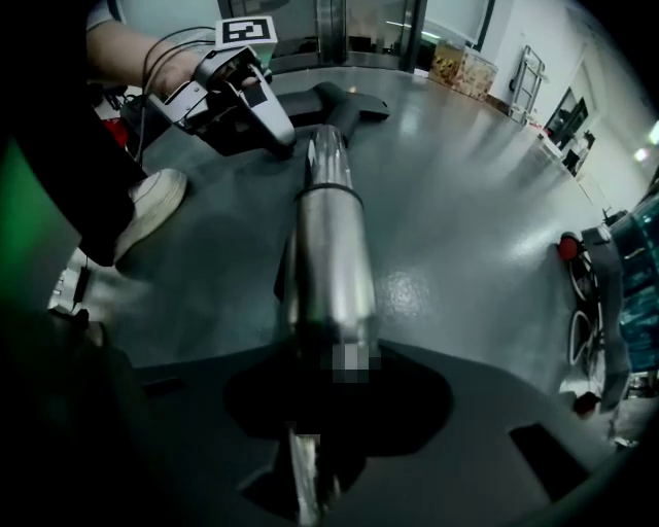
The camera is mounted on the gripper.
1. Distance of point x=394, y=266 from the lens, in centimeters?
About 14.6 cm.
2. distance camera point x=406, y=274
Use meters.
About 0.143 m.
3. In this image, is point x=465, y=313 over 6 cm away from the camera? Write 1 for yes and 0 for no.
1
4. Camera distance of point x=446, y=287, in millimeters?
About 134 mm.
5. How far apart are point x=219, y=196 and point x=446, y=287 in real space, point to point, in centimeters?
About 31.7 cm.
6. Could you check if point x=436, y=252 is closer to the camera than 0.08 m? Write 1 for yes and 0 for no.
0
